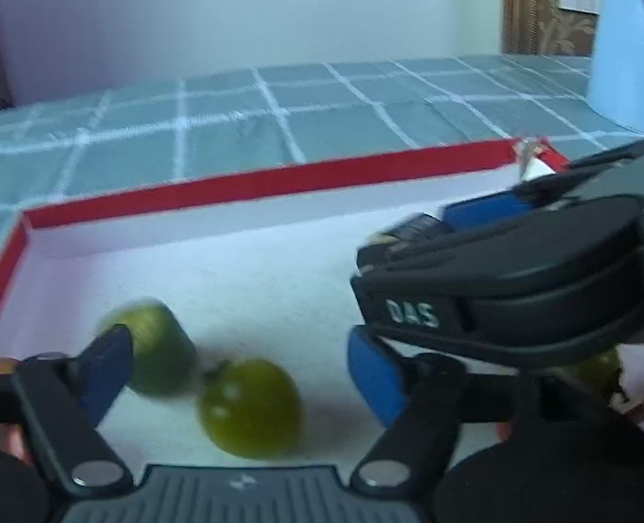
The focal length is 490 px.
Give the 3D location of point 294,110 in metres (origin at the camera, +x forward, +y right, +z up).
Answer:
(0.437, -0.023, 0.139)

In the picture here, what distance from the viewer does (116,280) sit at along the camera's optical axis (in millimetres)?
239

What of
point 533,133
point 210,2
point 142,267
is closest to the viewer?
point 142,267

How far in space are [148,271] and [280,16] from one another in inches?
36.19

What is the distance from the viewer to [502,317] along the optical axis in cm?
9.6

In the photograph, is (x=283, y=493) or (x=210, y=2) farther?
(x=210, y=2)

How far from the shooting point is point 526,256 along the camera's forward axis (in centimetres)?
9.6

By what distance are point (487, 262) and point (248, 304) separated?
0.145 m

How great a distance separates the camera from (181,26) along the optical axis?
39.02 inches

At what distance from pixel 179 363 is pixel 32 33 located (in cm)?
119.8

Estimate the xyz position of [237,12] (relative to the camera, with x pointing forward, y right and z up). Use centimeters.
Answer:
(97.8, -17.5, 55.1)

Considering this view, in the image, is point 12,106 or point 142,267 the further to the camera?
point 12,106

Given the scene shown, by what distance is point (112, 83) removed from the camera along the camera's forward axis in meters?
1.065

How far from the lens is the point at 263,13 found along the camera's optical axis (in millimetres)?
980

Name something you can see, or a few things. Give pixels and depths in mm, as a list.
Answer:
- light blue kettle (637, 48): 391 mm
- green tomato (249, 407): 148 mm
- red-rimmed white tray (256, 185): 268 mm

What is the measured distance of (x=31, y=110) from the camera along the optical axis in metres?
0.495

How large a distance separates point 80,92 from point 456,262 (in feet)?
4.013

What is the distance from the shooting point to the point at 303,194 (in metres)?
0.276
